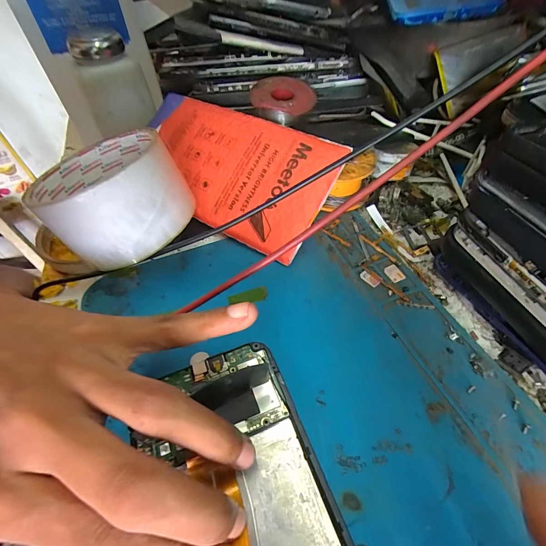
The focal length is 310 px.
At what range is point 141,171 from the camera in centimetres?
16.1

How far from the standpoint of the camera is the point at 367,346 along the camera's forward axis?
0.538 feet

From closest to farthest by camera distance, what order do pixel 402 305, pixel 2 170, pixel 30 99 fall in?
pixel 402 305 → pixel 30 99 → pixel 2 170

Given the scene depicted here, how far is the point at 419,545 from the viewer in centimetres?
11.2

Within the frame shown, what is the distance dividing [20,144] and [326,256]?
1.487 meters

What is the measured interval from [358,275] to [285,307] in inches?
2.00

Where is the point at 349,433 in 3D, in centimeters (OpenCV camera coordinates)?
(3.4, 7.1, 13.7)

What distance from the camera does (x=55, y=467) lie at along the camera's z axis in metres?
0.091

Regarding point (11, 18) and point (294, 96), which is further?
point (11, 18)

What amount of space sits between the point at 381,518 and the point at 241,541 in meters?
0.053

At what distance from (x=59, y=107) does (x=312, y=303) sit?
133.0 centimetres

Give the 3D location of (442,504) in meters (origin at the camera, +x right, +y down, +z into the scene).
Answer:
(0.065, 0.089, 0.119)

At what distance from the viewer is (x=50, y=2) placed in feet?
0.847

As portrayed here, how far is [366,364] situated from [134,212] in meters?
0.147

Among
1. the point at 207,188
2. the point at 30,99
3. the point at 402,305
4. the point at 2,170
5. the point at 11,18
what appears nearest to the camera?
the point at 402,305

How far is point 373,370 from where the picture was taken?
0.155 meters

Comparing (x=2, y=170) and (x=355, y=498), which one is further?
(x=2, y=170)

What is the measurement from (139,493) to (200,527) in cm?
2.3

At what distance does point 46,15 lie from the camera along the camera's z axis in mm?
262

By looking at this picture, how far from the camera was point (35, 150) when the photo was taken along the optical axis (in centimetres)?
121.2

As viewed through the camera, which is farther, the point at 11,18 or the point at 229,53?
the point at 11,18

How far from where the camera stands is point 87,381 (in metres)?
0.106

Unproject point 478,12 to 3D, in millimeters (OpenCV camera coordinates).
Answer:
(139, -176, 208)
